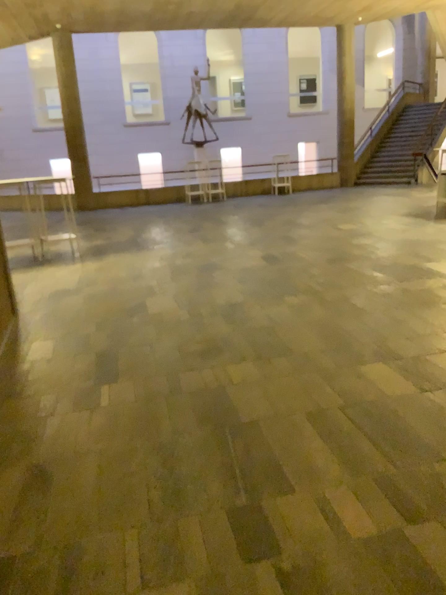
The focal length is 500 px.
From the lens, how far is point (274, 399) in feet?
9.43

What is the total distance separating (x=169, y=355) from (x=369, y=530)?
2.02m

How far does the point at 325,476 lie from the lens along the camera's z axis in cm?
218

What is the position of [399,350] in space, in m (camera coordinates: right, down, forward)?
(1.22, 0.41, 3.44)

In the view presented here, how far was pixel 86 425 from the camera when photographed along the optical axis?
2.74m

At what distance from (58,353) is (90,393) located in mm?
820

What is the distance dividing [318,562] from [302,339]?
212 cm

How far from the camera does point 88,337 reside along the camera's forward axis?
4102mm

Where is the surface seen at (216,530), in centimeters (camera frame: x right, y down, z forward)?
(-2, 91, 191)

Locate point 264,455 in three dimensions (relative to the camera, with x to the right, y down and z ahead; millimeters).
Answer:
(202, 777, 2363)

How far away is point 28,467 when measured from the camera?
7.90 ft

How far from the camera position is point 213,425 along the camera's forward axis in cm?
265

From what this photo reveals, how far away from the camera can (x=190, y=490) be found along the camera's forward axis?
7.06ft

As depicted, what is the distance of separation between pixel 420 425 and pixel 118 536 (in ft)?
5.06

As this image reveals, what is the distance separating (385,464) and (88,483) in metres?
1.33

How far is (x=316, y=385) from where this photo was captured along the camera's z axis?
3.01 metres

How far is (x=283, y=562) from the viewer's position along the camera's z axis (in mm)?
1746

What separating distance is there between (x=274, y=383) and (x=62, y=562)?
1597mm
